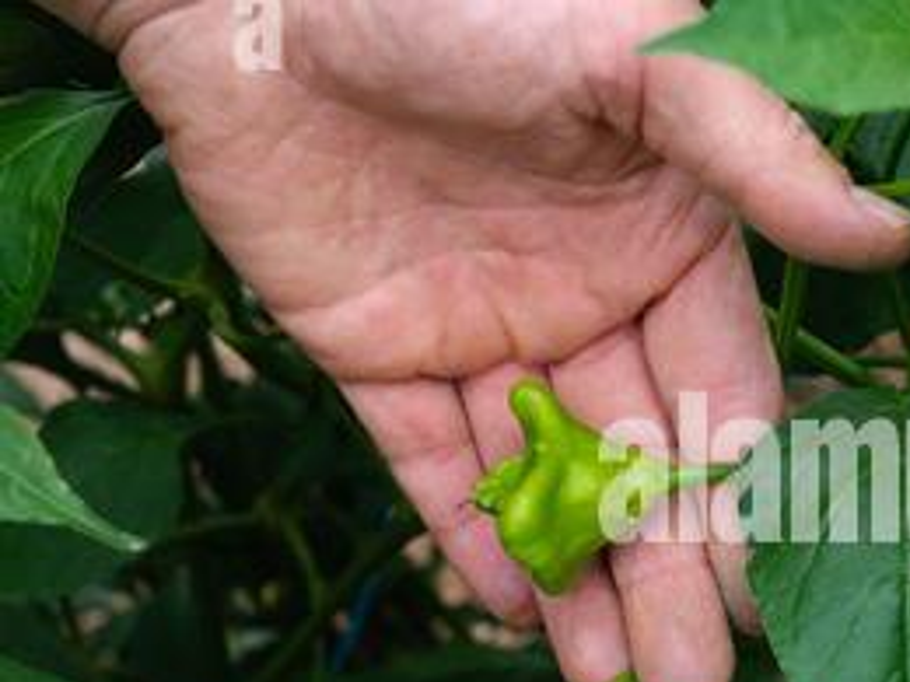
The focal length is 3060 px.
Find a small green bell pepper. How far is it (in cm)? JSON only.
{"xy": [572, 491], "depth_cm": 64.8}
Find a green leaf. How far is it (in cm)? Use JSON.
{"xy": [897, 610], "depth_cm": 59.4}
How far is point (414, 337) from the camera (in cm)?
72.8
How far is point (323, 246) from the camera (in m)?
0.721
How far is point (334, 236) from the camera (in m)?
0.721
